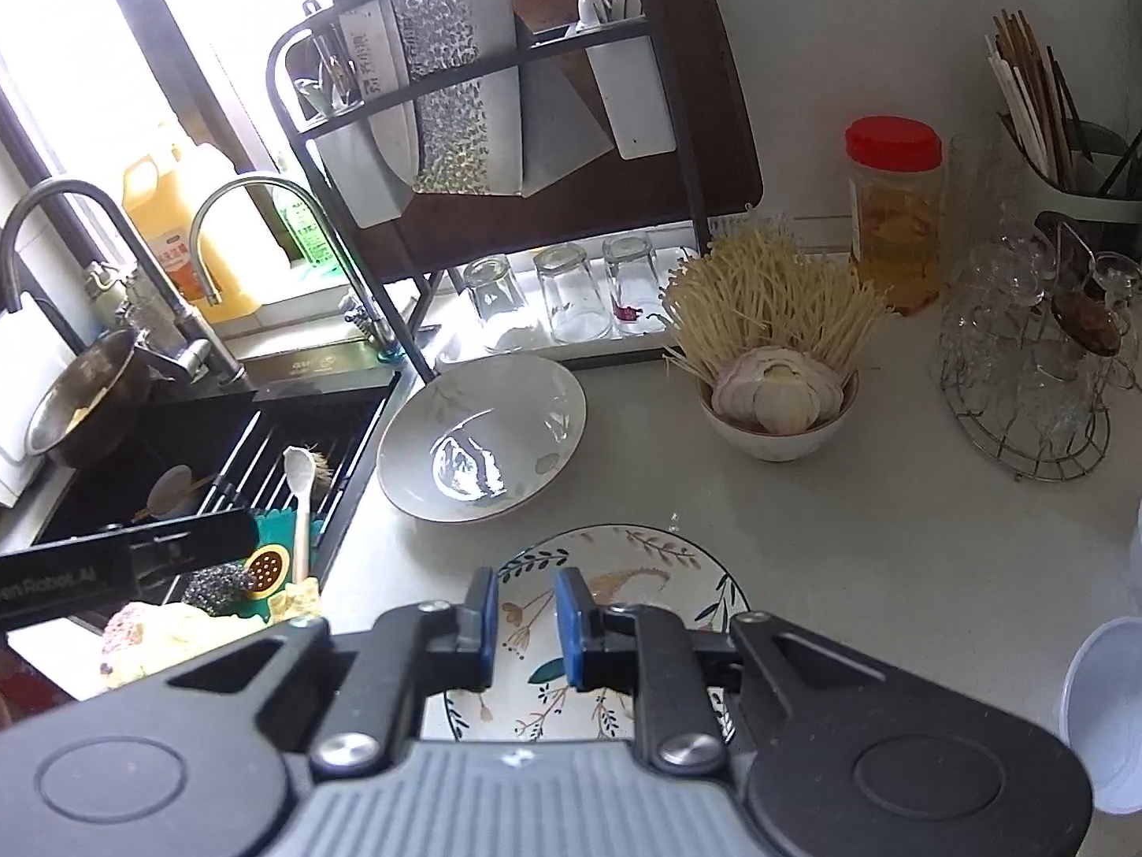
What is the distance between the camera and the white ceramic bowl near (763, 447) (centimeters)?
36.5 cm
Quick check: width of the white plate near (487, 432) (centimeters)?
18.3 cm
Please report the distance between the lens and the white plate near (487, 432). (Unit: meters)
0.525 m
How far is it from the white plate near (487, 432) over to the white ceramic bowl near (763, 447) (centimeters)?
25.1 cm
